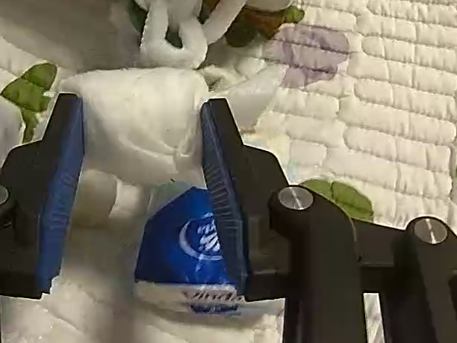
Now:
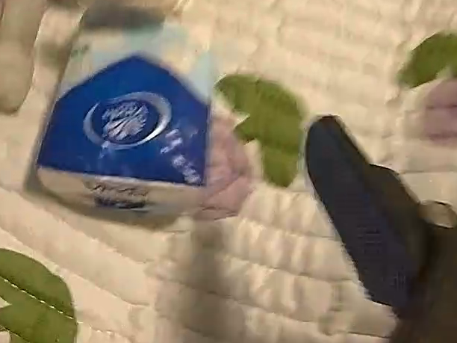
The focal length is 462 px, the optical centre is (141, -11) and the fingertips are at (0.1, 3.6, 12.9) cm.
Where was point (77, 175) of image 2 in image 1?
[175, 286]
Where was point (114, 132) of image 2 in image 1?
[210, 245]
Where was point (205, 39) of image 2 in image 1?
[280, 150]
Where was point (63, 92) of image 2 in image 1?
[153, 212]
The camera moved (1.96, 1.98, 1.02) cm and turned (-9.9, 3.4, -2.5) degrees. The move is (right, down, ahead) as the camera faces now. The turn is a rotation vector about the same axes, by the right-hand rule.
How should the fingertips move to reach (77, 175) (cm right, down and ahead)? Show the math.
Match in image 1: (175, 286)
Lens distortion: too large to triangulate
Estimated depth ≈ 12.9 cm
Right of the camera ≈ -1.9 cm
Down from the camera ≈ 5.6 cm
Offset = (right, down, depth) − fingertips = (-1.9, 5.6, 12.9) − (0.1, 3.6, 12.9) = (-2.0, 2.0, 0.0) cm
Between the fingers? no
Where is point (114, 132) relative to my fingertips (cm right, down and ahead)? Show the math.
Match in image 1: (210, 245)
Lens distortion: too large to triangulate
Estimated depth ≈ 13.4 cm
Right of the camera ≈ -0.8 cm
Down from the camera ≈ 4.3 cm
Offset = (right, down, depth) − fingertips = (-0.8, 4.3, 13.4) − (0.1, 3.6, 12.9) = (-0.9, 0.7, 0.5) cm
Between the fingers? yes
